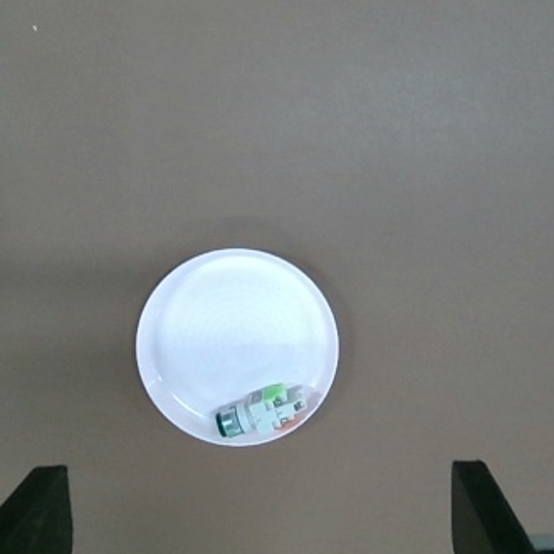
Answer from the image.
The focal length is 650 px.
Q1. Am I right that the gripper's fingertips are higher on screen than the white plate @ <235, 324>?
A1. no

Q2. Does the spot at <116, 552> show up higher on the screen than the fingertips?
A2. no

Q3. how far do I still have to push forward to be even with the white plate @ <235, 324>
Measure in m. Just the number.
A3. 0.434

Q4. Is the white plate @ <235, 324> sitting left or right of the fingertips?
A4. left

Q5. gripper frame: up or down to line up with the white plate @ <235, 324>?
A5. down

